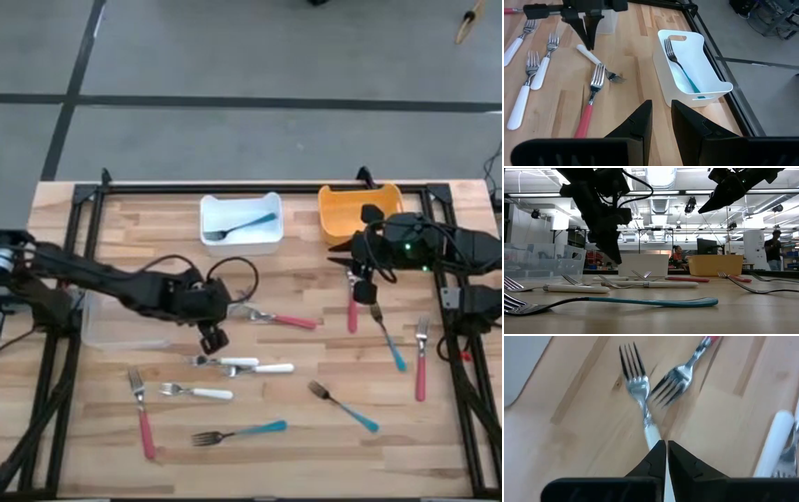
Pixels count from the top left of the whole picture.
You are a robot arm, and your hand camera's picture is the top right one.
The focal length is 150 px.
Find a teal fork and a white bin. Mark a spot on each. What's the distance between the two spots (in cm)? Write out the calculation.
Teal fork: at (681, 69), depth: about 41.4 cm
White bin: at (706, 87), depth: about 39.4 cm
Gap across the image: about 7.9 cm
Depth gap = 41.4 - 39.4 = 2.0 cm
Total distance = sqrt(gap across the image^2 + depth gap^2) = sqrt(7.9^2 + 2.0^2) = 8.1 cm
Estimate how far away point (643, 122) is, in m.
0.07
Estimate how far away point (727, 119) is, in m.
0.37
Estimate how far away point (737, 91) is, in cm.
169.0
